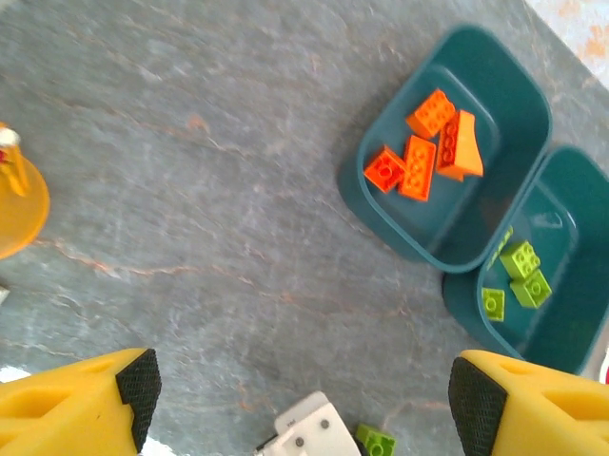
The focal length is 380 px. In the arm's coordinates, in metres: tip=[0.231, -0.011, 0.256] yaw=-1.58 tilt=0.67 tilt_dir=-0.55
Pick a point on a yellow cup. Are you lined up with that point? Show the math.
Yellow cup: pixel (14, 204)
Spot straight below the gripper: (199, 300)
Error right in the picture: about -0.127 m
Error up in the picture: about 0.071 m
Picture right, in the arm's axes = (cos(yaw), sin(yaw)) = (cos(-1.58), sin(-1.58)) = (-0.009, -1.000)
Picture up, in the arm's axes = (-sin(yaw), cos(yaw)) = (1.000, -0.009)
Move = error right * picture right + error up * picture up = -0.127 * (-0.009, -1.000) + 0.071 * (1.000, -0.009) = (0.072, 0.126) m
Goal = tip + move = (0.231, -0.011) + (0.072, 0.126) = (0.303, 0.115) m
Distance to move = sqrt(0.072^2 + 0.126^2) = 0.145 m
Lined up (within 0.02 m)? 0.145 >= 0.02, so no
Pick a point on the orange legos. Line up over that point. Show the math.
Orange legos: pixel (423, 158)
Spot straight below the gripper: (199, 300)
Error right in the picture: about 0.230 m
Error up in the picture: about 0.143 m
Picture right, in the arm's axes = (cos(yaw), sin(yaw)) = (cos(-1.58), sin(-1.58)) = (-0.009, -1.000)
Picture up, in the arm's axes = (-sin(yaw), cos(yaw)) = (1.000, -0.009)
Move = error right * picture right + error up * picture up = 0.230 * (-0.009, -1.000) + 0.143 * (1.000, -0.009) = (0.141, -0.231) m
Goal = tip + move = (0.231, -0.011) + (0.141, -0.231) = (0.372, -0.242) m
Distance to move = sqrt(0.141^2 + (-0.231)^2) = 0.271 m
Lined up before the move (within 0.02 m)? 0.271 >= 0.02, so no
